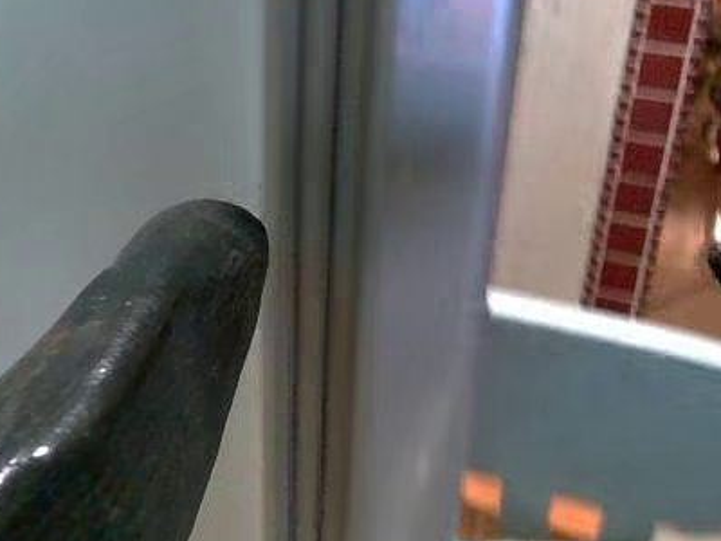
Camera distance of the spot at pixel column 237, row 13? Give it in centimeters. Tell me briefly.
Close to 10.3 cm.
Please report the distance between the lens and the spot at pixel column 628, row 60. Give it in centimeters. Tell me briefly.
The spot at pixel column 628, row 60 sits about 75.4 cm away.
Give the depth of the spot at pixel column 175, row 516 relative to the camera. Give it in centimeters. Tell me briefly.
The depth is 7.8 cm.
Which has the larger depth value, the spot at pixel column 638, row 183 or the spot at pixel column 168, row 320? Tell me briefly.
The spot at pixel column 638, row 183 is deeper.
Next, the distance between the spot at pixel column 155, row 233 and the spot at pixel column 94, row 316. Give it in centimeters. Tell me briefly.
Just about 1.8 cm.
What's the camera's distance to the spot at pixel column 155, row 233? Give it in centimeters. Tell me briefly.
It's about 8.6 cm away.
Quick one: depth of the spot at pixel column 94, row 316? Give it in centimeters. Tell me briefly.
Close to 7.1 cm.
